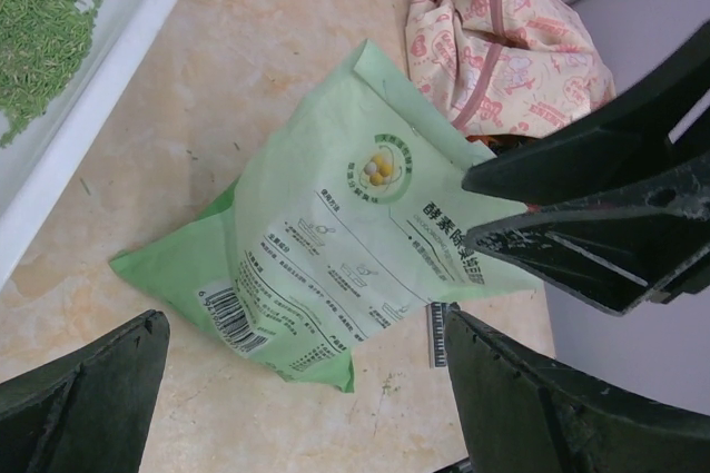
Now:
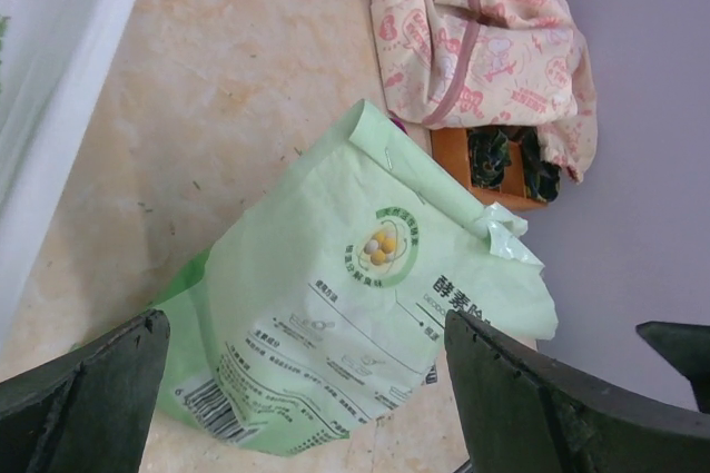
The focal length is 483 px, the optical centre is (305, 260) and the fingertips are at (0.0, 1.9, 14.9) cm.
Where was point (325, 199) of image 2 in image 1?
[332, 120]
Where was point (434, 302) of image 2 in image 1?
[423, 221]
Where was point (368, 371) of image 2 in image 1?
[364, 282]
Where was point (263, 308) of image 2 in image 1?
[277, 213]
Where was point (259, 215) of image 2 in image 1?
[280, 136]
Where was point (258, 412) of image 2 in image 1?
[267, 316]
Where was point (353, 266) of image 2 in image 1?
[354, 183]
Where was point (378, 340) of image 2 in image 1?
[373, 249]
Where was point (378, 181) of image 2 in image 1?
[377, 110]
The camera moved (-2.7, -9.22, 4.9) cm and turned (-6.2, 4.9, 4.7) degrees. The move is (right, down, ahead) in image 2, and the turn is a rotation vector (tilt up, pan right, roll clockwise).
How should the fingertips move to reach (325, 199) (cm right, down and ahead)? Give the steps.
Match in image 1: (332, 120)
Lens distortion: small
With the camera's turn undone = (332, 120) rotated by (6.2, -4.9, -4.7) degrees = (277, 61)
Parallax in y = 61 − 199 = -138 px
Pixels from centre = 61 − 260 = -199 px
Depth = (focal length × move down − pixels from centre × move ahead) ÷ parallax = (483 × (-9.22) − (-199) × 4.9) ÷ (-138) = (-4453.26 − (-975.1)) ÷ (-138) = -3478.16 ÷ (-138) = 25.2 cm
Right of the camera = (x − centre x) × depth ÷ focal length = (325 − 305) × 25.2 ÷ 483 = 1.0 cm
Down from the camera = (y − centre y) × depth ÷ focal length = (199 − 260) × 25.2 ÷ 483 = -3.2 cm
From the fingertips = (right, down, depth) − fingertips = (1.0, -3.2, 25.2) − (0.0, 1.9, 14.9) = (1.0, -5.1, 10.3) cm
If I closed now, would that point be between the fingertips? no
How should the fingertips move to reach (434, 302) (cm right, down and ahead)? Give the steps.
Match in image 1: (423, 221)
Lens distortion: small
With the camera's turn undone = (423, 221) rotated by (6.2, -4.9, -4.7) degrees = (376, 161)
Parallax in y = 161 − 302 = -141 px
Pixels from centre = 161 − 260 = -99 px
Depth = (focal length × move down − pixels from centre × move ahead) ÷ parallax = (483 × (-9.22) − (-99) × 4.9) ÷ (-141) = (-4453.26 − (-485.1)) ÷ (-141) = -3968.16 ÷ (-141) = 28.1 cm
Right of the camera = (x − centre x) × depth ÷ focal length = (434 − 305) × 28.1 ÷ 483 = 7.5 cm
Down from the camera = (y − centre y) × depth ÷ focal length = (302 − 260) × 28.1 ÷ 483 = 2.4 cm
From the fingertips = (right, down, depth) − fingertips = (7.5, 2.4, 28.1) − (0.0, 1.9, 14.9) = (7.5, 0.5, 13.2) cm
If I closed now, would that point be between the fingertips? no
